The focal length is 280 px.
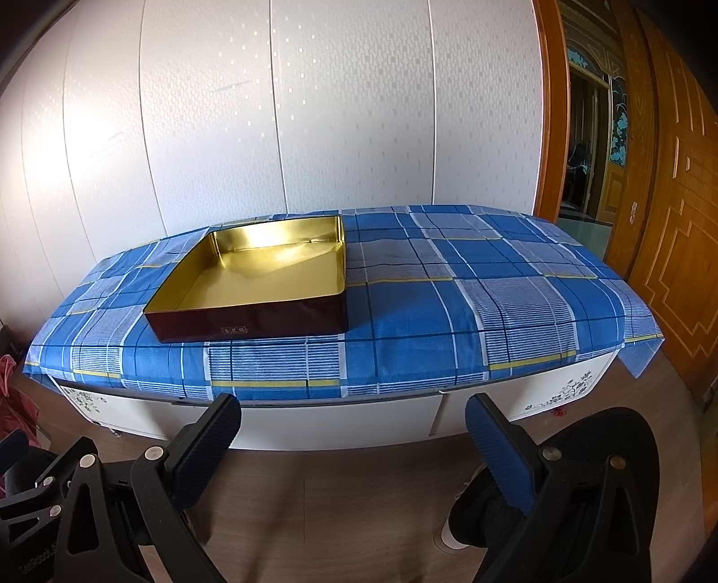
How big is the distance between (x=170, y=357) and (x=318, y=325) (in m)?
0.208

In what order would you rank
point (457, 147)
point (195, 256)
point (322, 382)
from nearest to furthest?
point (322, 382) < point (195, 256) < point (457, 147)

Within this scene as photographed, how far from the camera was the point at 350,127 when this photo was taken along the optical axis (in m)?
0.573

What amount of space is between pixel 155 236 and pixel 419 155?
31.67 inches

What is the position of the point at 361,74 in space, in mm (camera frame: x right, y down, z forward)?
(22, -571, 484)

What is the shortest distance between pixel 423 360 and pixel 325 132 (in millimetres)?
584

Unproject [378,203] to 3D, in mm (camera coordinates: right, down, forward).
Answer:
(71, -289, 699)

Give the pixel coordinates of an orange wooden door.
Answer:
(673,224)

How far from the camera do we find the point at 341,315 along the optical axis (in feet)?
1.007

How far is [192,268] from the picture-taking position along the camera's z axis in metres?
0.429

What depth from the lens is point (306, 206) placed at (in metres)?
0.692

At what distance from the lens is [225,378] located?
0.303m

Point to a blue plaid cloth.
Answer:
(494, 292)

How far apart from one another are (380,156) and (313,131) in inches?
7.15

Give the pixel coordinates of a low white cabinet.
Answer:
(341, 422)

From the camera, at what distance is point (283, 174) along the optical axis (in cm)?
63.5

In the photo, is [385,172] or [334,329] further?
[385,172]

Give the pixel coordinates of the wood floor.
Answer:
(359, 502)

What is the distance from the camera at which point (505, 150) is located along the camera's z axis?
60.5 cm

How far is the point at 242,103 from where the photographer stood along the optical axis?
0.500 m

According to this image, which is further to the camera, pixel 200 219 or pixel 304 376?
pixel 200 219
